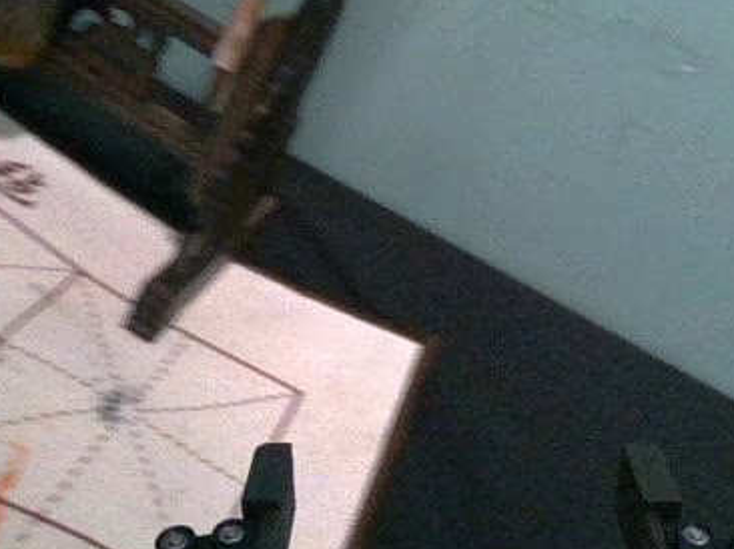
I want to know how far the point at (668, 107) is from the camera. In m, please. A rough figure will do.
The z-distance from the camera to the point at (668, 107) is 0.39 m.
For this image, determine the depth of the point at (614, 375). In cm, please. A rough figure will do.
The point at (614, 375) sits 42 cm from the camera.
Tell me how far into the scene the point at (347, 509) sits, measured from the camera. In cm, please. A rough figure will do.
The camera sees the point at (347, 509) at a depth of 29 cm.
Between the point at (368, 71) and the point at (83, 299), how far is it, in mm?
The direct distance between the point at (83, 299) and the point at (368, 71) works out to 194 mm.
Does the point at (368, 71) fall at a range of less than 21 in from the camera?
yes
